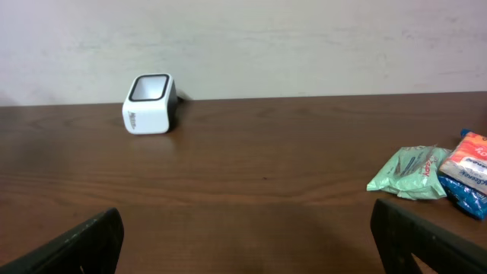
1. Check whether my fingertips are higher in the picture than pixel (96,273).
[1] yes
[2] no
[1]
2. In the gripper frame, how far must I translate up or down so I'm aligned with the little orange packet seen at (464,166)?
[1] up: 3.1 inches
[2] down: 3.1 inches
[2]
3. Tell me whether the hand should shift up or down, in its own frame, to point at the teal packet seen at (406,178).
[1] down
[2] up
[1]
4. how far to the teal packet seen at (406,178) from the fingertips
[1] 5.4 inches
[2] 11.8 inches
[2]
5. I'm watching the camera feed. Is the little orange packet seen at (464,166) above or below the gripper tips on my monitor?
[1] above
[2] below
[1]
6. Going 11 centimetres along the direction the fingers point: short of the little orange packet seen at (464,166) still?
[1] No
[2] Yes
[2]
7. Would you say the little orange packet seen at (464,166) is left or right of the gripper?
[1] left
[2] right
[2]
